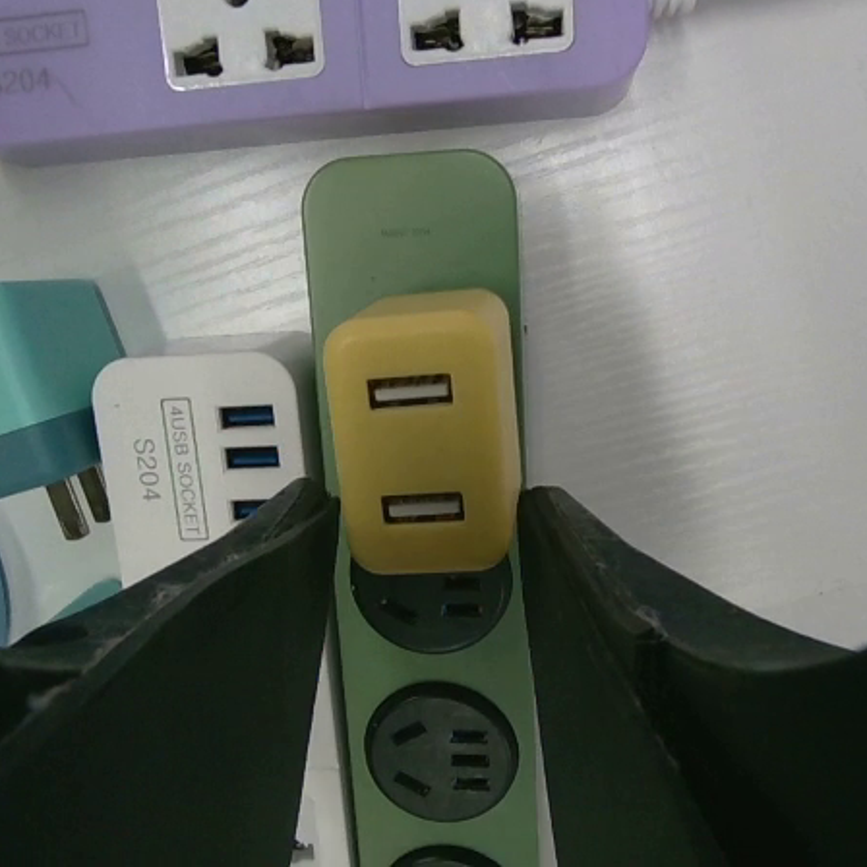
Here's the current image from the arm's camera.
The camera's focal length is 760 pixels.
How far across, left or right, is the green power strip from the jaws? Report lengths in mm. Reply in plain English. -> The sideways correction needed to align the end effector with the green power strip is 4 mm left.
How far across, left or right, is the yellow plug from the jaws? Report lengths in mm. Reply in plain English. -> The sideways correction needed to align the end effector with the yellow plug is 1 mm left.
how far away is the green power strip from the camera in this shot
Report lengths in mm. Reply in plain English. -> Judging by eye, the green power strip is 156 mm from the camera.
